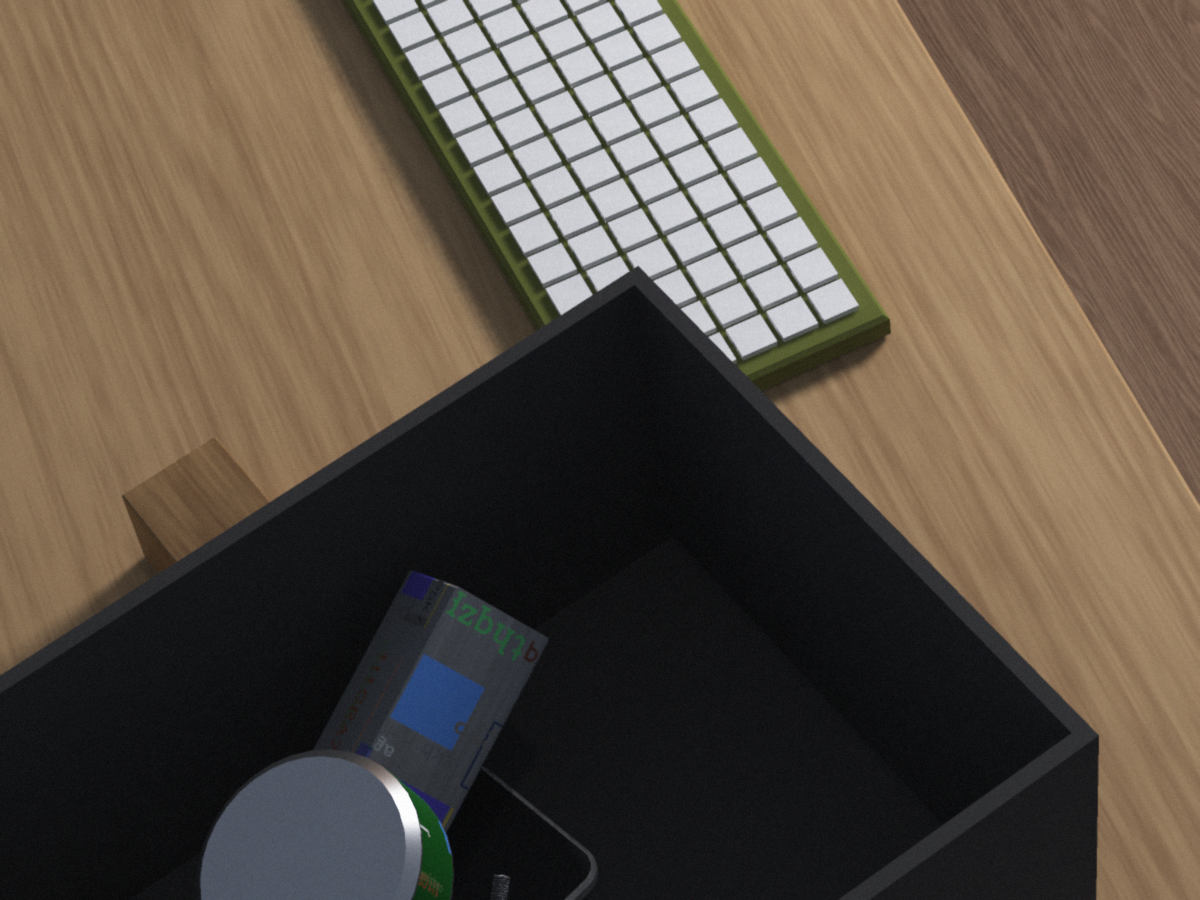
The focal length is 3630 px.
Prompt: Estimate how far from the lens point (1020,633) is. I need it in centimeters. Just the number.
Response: 143

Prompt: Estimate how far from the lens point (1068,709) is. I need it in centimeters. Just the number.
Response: 121

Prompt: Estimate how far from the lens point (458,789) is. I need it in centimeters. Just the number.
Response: 132

